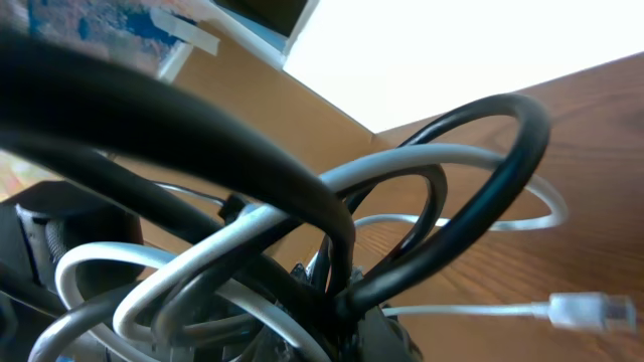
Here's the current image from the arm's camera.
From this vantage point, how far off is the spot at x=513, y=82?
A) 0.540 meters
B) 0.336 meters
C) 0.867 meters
A
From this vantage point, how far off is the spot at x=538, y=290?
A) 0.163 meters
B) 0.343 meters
B
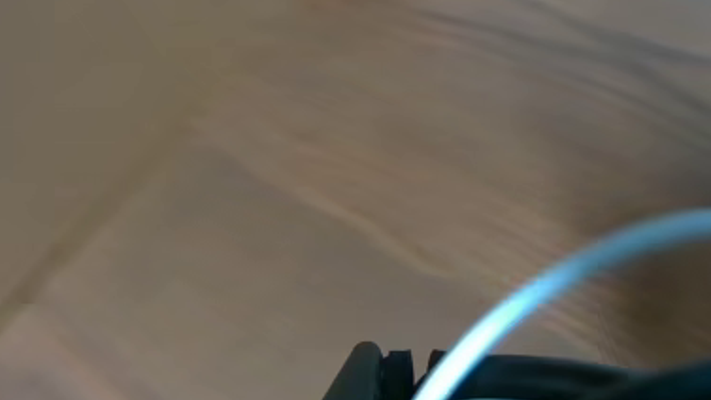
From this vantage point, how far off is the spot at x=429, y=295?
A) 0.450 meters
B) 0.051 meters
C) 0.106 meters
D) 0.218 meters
A
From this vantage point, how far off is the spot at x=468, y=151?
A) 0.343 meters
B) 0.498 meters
B
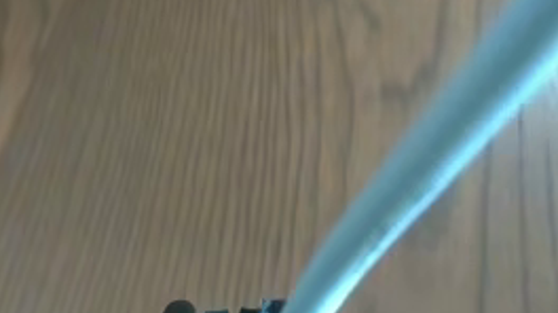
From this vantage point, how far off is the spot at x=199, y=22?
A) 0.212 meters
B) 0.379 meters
B
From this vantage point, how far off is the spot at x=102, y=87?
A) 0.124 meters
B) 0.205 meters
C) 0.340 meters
C
